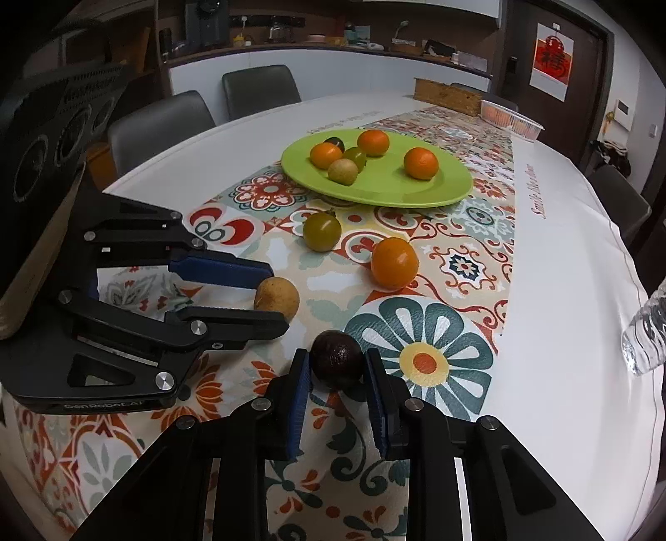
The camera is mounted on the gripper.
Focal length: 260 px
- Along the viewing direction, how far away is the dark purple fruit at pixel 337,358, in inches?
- About 4.3 inches
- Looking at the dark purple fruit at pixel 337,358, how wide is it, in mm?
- About 24 millimetres
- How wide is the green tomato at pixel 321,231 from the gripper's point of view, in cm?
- About 2.7 centimetres
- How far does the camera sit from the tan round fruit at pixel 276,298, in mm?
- About 130 millimetres
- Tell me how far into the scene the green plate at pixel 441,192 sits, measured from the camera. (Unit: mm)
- About 225 millimetres
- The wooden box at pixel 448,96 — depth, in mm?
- About 692 millimetres
